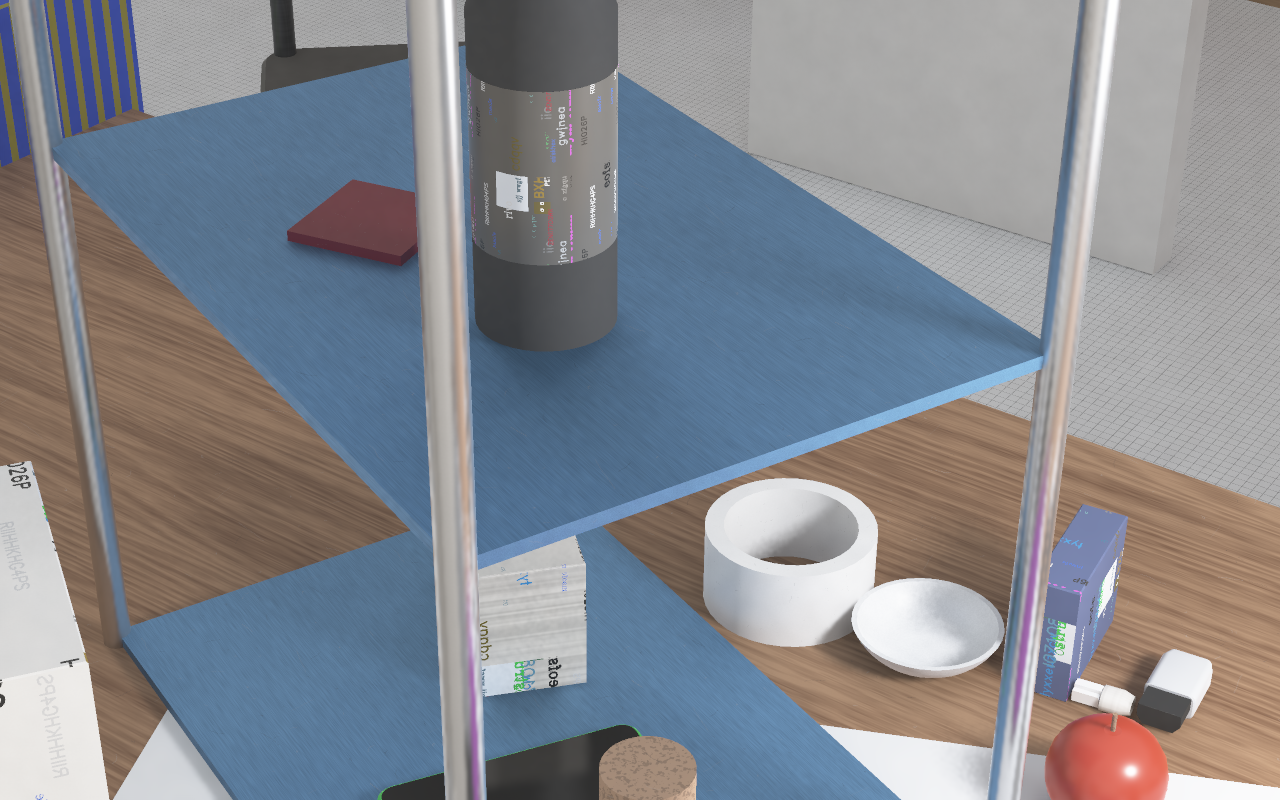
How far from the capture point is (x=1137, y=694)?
1.210 meters

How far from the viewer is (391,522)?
134.4 cm

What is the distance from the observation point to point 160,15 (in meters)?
4.172

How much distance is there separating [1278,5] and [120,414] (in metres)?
3.285

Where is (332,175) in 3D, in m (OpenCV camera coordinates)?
(-0.145, -0.106, 1.056)

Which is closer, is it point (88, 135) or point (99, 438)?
point (88, 135)

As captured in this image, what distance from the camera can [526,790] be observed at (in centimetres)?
111.8

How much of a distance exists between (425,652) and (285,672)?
0.251ft

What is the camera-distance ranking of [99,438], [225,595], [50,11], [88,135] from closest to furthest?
[88,135] → [99,438] → [225,595] → [50,11]

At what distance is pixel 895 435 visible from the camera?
143.2cm

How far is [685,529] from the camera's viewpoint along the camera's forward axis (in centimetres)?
134.0

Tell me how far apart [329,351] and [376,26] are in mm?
3307

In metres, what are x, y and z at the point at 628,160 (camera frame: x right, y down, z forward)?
(-0.006, -0.115, 1.073)

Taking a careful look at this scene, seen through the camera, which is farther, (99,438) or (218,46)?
(218,46)

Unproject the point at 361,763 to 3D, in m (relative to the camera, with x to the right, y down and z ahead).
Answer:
(-0.143, 0.186, 1.147)

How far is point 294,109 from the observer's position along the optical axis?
1120 mm

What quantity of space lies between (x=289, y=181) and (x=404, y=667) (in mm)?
300

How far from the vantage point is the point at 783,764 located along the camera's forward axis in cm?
114.9

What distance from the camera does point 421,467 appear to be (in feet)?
2.763

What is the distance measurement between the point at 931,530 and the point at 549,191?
1.747ft

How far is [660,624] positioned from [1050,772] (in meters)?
0.247

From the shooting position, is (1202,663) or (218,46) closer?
(1202,663)

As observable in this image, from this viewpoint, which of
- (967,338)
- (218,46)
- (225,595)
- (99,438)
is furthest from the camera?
(218,46)
